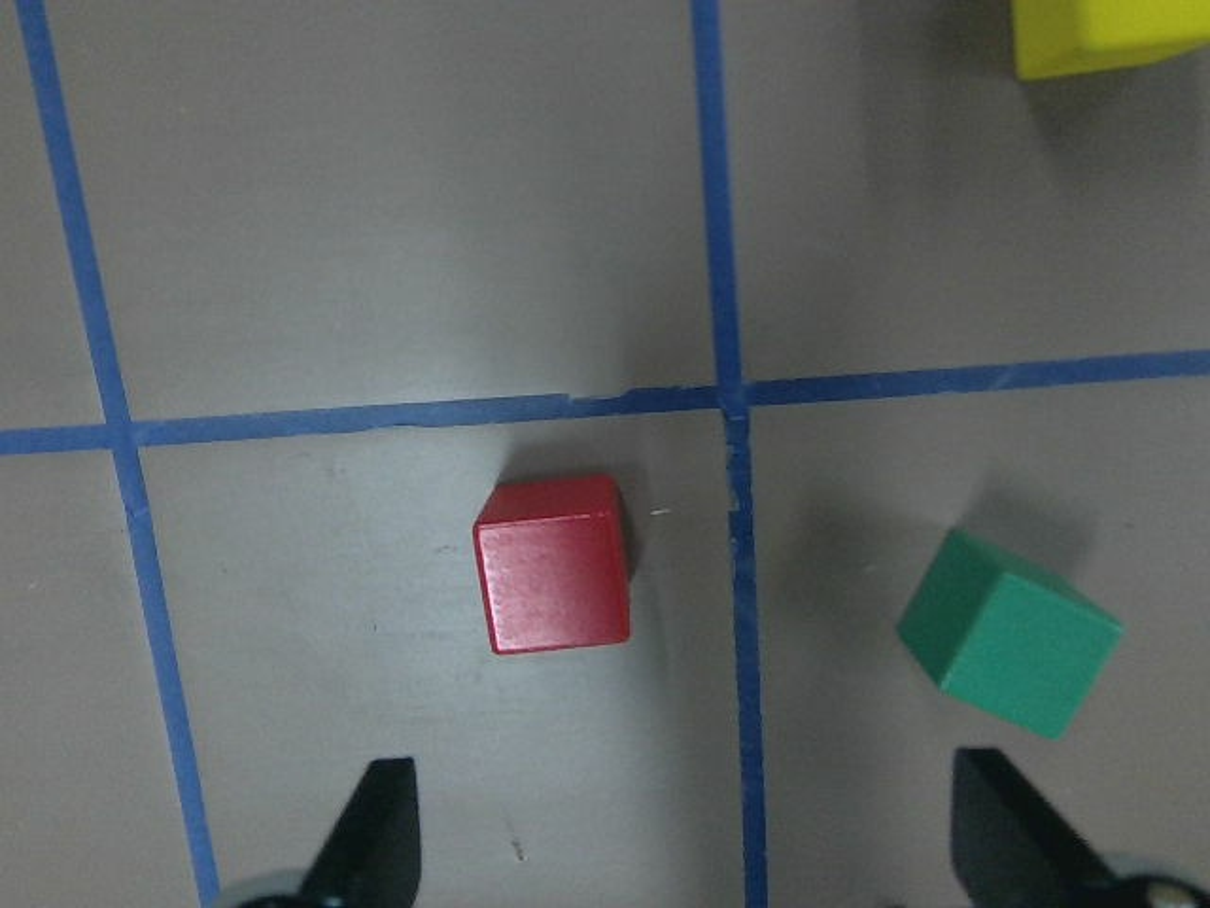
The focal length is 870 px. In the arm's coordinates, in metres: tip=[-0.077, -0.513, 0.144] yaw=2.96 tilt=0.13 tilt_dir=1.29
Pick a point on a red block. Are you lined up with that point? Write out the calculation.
Red block: at (549, 538)
Spot straight below the gripper: (651, 524)
Offset right in the image ≈ -0.032 m
Offset up in the image ≈ 0.008 m
Image right, in the arm's axes = (cos(yaw), sin(yaw)) = (cos(2.96), sin(2.96)) = (-0.984, 0.181)
Image up, in the arm's axes = (-sin(yaw), cos(yaw)) = (-0.181, -0.984)
Move = offset right * image right + offset up * image up = -0.032 * (-0.984, 0.181) + 0.008 * (-0.181, -0.984) = (0.030, -0.014) m
New position = tip + move = (-0.077, -0.513) + (0.030, -0.014) = (-0.047, -0.527) m
Distance to move = sqrt(0.030^2 + (-0.014)^2) = 0.033 m
Lined up (within 0.02 m)? 0.033 >= 0.02, so no
